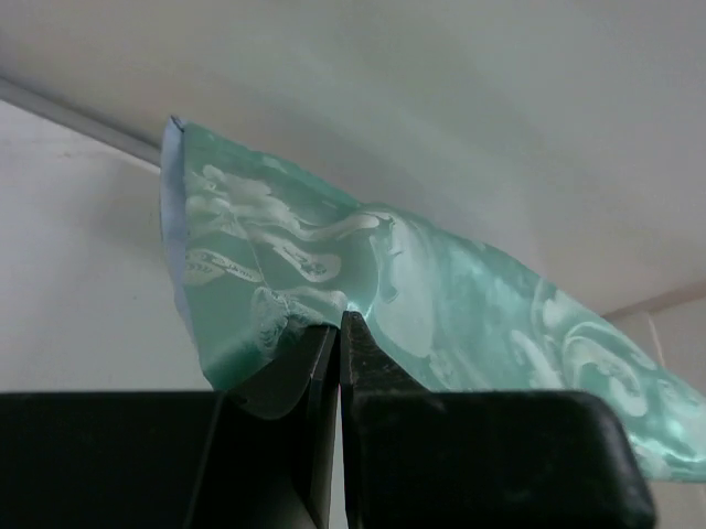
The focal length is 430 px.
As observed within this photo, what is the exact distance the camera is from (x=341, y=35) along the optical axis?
38.6 cm

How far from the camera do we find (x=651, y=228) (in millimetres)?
614

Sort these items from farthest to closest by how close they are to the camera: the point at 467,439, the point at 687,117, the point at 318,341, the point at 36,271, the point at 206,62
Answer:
1. the point at 687,117
2. the point at 206,62
3. the point at 36,271
4. the point at 318,341
5. the point at 467,439

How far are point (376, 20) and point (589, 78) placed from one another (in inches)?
8.37

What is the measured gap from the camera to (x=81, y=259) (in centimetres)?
40.4

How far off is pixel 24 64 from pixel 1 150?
0.323 ft

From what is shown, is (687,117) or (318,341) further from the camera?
(687,117)

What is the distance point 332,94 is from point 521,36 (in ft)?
0.603

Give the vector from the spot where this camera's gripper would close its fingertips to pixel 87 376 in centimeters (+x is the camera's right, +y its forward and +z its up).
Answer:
(-22.8, 22.3, -7.6)

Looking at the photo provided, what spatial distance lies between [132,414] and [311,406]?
4.9 centimetres

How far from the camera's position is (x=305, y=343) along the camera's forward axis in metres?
0.109

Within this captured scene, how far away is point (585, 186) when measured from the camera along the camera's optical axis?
544mm

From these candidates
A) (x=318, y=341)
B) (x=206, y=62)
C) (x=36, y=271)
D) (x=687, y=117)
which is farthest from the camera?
(x=687, y=117)

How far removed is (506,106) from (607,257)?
0.377 metres

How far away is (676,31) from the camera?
14.48 inches

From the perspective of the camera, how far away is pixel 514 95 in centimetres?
43.2

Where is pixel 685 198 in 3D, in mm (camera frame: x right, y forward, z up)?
(428, 555, 93)

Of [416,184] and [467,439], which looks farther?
[416,184]

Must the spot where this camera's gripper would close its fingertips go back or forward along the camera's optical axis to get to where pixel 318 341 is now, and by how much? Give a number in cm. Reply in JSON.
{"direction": "back", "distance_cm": 3.9}

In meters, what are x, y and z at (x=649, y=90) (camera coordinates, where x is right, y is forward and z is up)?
(0.288, 0.419, 0.177)

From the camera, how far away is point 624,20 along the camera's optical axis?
0.361 m

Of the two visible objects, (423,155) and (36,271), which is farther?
(423,155)

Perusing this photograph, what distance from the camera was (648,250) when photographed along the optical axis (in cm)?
66.6

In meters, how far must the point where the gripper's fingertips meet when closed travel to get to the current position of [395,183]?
0.431

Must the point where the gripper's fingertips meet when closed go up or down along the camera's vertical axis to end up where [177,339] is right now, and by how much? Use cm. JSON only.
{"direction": "down", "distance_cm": 5.3}

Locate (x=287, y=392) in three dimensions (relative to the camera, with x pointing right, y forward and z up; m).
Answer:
(-0.012, 0.078, -0.022)

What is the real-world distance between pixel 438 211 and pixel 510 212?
0.325 ft
